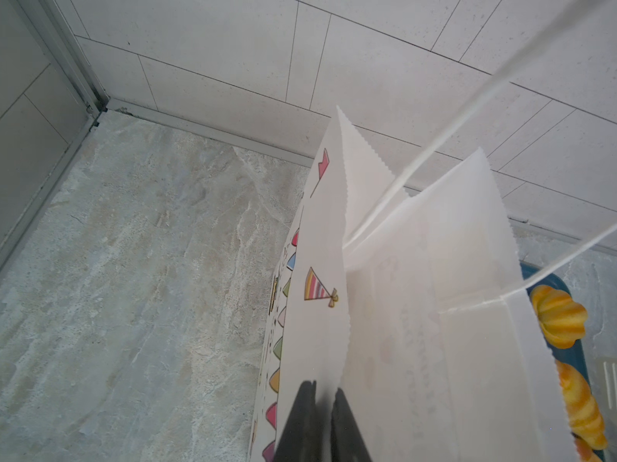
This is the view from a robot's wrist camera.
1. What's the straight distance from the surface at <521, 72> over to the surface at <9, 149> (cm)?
64.4 cm
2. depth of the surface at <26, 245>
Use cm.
32.8 cm
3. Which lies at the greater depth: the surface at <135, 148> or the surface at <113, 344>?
the surface at <135, 148>
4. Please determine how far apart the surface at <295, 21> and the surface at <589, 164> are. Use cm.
47.5 cm
